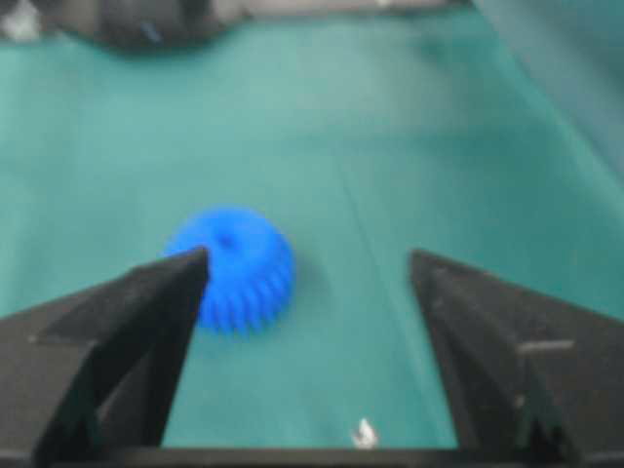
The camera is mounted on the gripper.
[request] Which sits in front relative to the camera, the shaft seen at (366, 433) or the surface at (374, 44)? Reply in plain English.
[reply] When the shaft seen at (366, 433) and the surface at (374, 44) are compared by distance to the camera, the closer is the shaft seen at (366, 433).
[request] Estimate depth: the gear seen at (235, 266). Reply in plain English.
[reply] The depth of the gear seen at (235, 266) is 365 mm.
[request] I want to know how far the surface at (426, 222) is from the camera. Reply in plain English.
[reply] In this image, the depth of the surface at (426, 222) is roughly 453 mm.
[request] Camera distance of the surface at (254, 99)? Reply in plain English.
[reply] Relative to the camera, the surface at (254, 99) sits at a depth of 571 mm.
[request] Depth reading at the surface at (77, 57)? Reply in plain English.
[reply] From the viewpoint of this photo, the surface at (77, 57) is 625 mm away.
